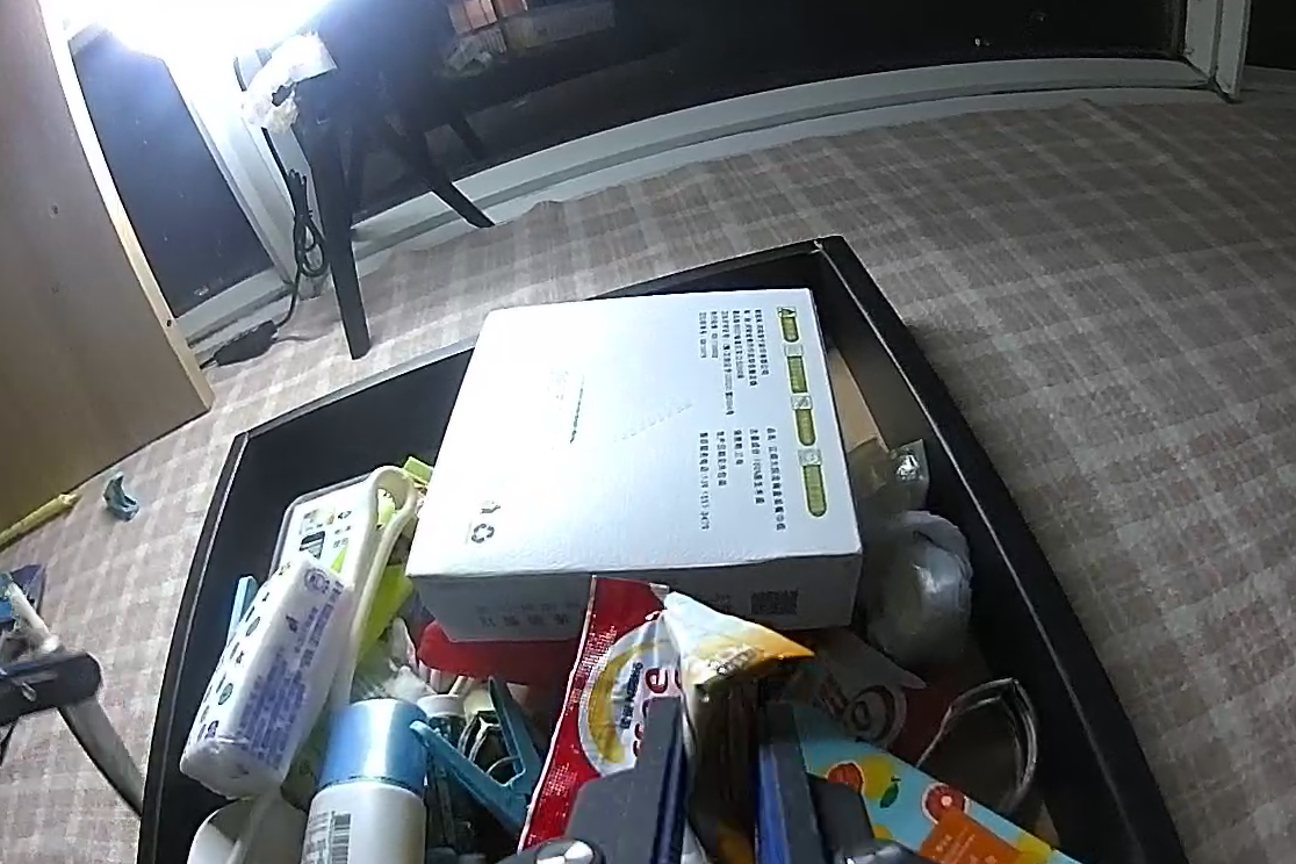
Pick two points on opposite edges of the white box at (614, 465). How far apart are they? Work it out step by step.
Physical size ≈ 11.9 cm
Edge pixels: (434, 472), (844, 457)
Size in pixels = √((844 - 434)² + (472 - 457)²) = 410 px
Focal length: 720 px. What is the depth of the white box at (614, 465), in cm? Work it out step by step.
Depth = focal length · physical size / size in pixels = 720 · 11.9 / 410 = 20.9 cm
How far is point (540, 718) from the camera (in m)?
0.20
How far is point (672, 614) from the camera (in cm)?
12.6
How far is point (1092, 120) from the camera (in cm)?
45.8
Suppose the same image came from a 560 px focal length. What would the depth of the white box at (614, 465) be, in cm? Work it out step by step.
Depth = focal length · physical size / size in pixels = 560 · 11.9 / 410 = 16.3 cm
